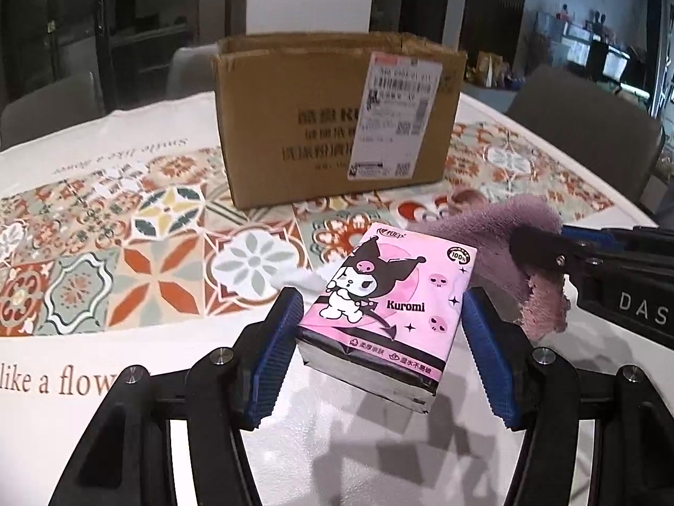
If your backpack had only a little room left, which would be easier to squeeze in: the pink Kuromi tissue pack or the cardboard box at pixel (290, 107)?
The pink Kuromi tissue pack
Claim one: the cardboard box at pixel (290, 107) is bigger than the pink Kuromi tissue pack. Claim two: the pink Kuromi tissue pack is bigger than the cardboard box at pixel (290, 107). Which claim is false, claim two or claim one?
Claim two
